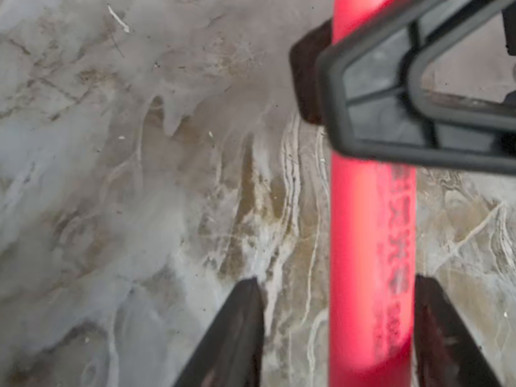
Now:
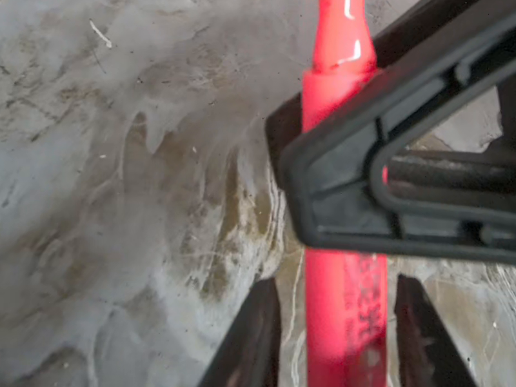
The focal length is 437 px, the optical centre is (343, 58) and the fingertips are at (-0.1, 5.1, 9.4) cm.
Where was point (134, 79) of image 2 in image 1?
[151, 63]
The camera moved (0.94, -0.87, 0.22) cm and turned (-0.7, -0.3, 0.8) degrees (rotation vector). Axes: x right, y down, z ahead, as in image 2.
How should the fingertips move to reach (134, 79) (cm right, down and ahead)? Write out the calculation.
Same point in image 1: (151, 63)
Lens distortion: small
Without the rotation = (151, 63) rotated by (0.7, 0.3, -0.8) degrees = (154, 60)
Disparity in x = 154 − 134 = 20 px
Pixels from centre = 154 − 343 = -189 px
Depth = (focal length × move right − pixels from centre × move ahead) ÷ disparity = (437 × 0.94 − (-189) × 0.22) ÷ 20 = (410.78 − (-41.58)) ÷ 20 = 452.36 ÷ 20 = 22.6 cm
Right of the camera = (x − centre x) × depth ÷ focal length = (134 − 343) × 22.6 ÷ 437 = -10.8 cm
Down from the camera = (y − centre y) × depth ÷ focal length = (79 − 58) × 22.6 ÷ 437 = 1.1 cm
Offset = (right, down, depth) − fingertips = (-10.8, 1.1, 22.6) − (-0.1, 5.1, 9.4) = (-10.7, -4.0, 13.2) cm
Between the fingers? no
